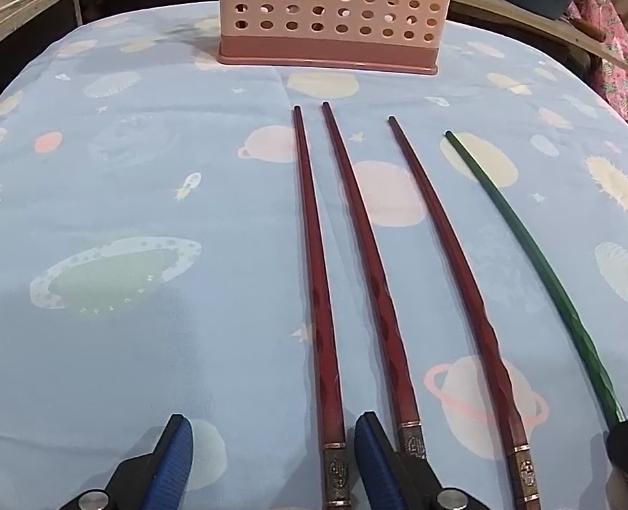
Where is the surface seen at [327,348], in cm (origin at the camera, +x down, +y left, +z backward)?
(3.2, -0.5, -13.8)

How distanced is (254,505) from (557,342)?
139 millimetres

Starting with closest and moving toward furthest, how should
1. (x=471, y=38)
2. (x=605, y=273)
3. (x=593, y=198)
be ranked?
(x=605, y=273) < (x=593, y=198) < (x=471, y=38)

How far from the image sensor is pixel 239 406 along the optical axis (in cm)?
12.2

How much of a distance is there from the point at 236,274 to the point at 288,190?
56 mm

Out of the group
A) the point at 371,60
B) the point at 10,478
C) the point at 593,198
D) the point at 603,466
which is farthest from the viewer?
the point at 371,60

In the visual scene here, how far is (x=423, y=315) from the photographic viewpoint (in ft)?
0.503

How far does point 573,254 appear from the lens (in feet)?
0.629

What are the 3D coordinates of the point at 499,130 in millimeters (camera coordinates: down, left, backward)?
(-93, -134, -267)

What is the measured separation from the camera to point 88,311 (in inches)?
5.44

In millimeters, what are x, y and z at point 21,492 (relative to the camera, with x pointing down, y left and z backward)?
(74, 93, -90)

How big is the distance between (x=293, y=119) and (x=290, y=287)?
12.4cm

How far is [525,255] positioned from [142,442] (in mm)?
186

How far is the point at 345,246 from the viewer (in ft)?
0.565

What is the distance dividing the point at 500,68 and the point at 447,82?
0.122m

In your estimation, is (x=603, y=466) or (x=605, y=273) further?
(x=605, y=273)

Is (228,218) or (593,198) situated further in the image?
(593,198)

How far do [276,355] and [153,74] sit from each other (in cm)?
24.7

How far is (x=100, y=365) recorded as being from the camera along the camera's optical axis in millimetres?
125

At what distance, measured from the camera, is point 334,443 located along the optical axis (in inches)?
4.55

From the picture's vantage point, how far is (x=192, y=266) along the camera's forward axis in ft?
0.515

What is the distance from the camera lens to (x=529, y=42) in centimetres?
69.4

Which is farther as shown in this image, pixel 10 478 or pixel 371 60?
pixel 371 60
